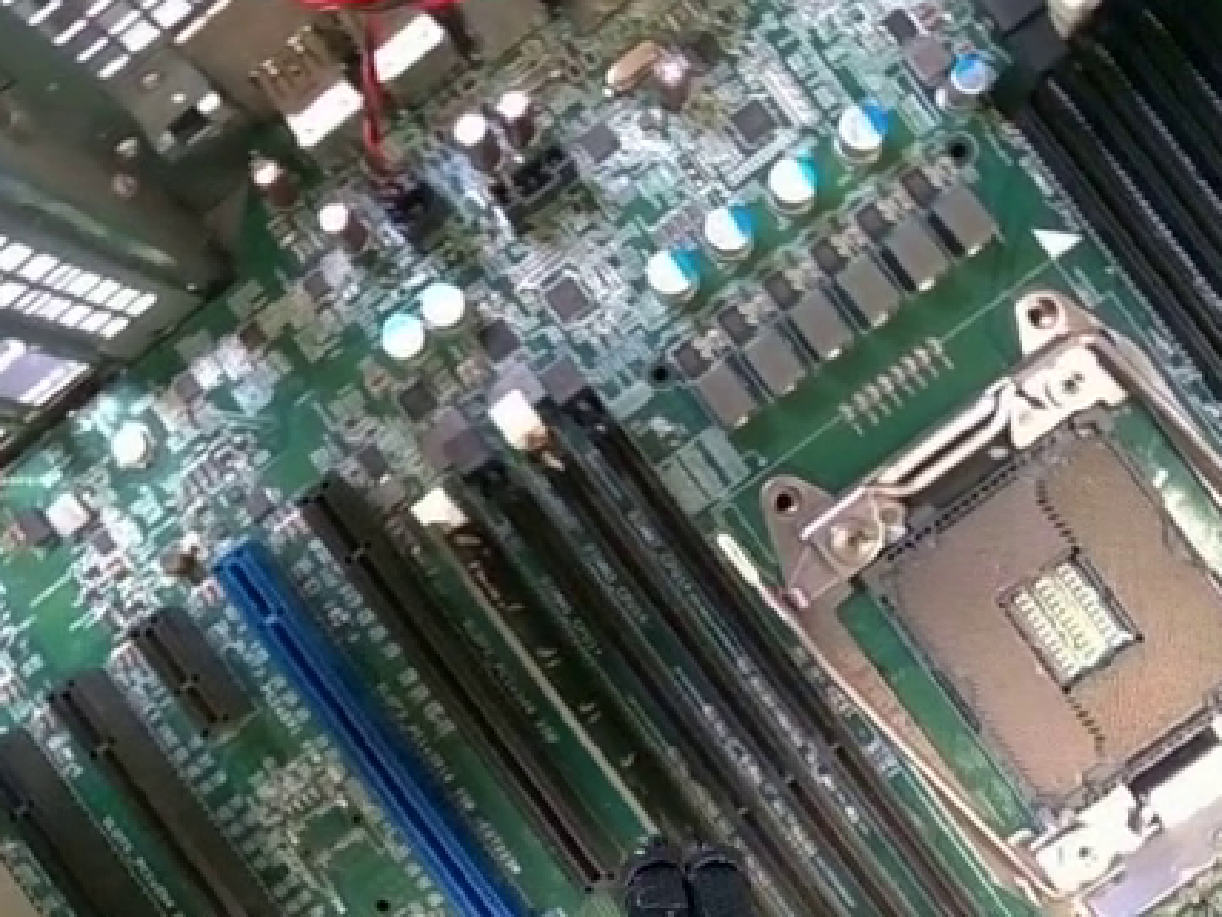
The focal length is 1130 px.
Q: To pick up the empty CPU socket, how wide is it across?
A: 5 cm
